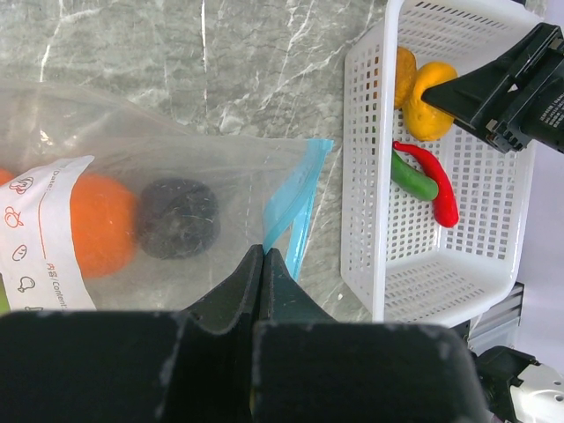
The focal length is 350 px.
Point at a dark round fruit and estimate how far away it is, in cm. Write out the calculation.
Location: (179, 209)
Edge pixels: (178, 178), (178, 257)
Apparent span = 257 − 178 = 79 px
Actual span ≈ 7.6 cm
Depth = focal length × actual span ÷ apparent span = 350 × 7.6 ÷ 79 = 33.7 cm
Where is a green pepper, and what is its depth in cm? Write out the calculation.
Location: (411, 181)
Edge pixels: (403, 189), (417, 170)
Apparent span = √((417 − 403)² + (189 − 170)²) = 24 px
Actual span ≈ 2.9 cm
Depth = focal length × actual span ÷ apparent span = 350 × 2.9 ÷ 24 = 42.3 cm
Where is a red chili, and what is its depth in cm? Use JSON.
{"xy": [445, 209], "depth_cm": 47.4}
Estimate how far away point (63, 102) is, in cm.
26.7
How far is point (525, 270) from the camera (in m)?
0.694
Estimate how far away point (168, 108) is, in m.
0.306
